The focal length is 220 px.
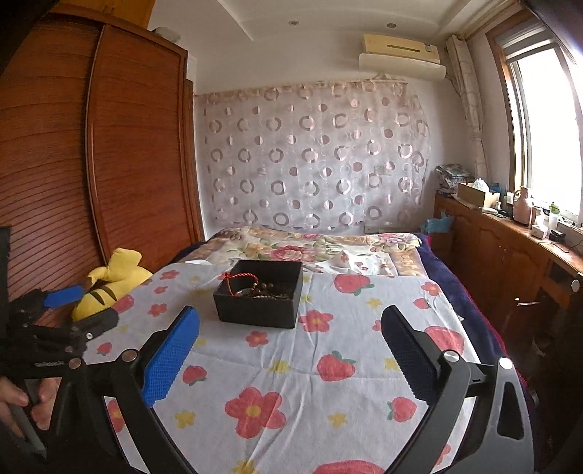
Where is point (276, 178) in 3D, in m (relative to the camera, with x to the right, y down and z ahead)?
(-0.145, -0.667, 2.157)

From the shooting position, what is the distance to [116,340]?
280mm

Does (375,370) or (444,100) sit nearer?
(375,370)

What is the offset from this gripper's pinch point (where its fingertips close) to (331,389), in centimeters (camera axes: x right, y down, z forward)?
(4.8, 13.4, 9.4)

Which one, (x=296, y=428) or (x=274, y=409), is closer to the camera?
(x=296, y=428)

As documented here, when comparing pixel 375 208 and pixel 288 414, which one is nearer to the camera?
pixel 288 414

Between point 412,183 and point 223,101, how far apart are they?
210.1cm

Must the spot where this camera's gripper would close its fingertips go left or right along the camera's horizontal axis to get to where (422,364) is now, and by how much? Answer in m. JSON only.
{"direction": "right", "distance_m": 0.046}

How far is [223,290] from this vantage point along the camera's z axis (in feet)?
1.194

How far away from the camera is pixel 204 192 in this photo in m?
2.326

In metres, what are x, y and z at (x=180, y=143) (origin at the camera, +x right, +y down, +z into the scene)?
(-0.698, -0.647, 1.196)

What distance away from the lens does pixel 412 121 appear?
1685 mm

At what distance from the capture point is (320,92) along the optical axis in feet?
5.819

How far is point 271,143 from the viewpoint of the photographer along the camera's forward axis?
2033mm

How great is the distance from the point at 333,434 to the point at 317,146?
214.8 centimetres

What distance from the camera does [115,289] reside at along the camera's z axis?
1.979 ft

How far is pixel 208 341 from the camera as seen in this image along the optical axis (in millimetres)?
308

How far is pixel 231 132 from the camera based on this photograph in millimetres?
2048

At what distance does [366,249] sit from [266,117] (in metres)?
1.595

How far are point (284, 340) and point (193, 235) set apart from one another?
52.90 inches

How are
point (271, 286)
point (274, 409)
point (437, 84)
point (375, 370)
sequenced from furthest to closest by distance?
point (437, 84), point (271, 286), point (375, 370), point (274, 409)

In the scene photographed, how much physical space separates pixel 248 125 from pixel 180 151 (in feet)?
3.371

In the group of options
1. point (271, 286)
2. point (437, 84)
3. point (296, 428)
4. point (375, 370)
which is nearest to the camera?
point (296, 428)

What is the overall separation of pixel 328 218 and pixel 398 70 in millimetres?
1719

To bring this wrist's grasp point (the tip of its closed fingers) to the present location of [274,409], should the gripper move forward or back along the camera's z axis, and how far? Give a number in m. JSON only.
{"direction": "forward", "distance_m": 0.073}

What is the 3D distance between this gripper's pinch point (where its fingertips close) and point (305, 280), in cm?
34.6

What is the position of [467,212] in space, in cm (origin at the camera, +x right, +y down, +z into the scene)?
(137.8, -26.0, 133.2)
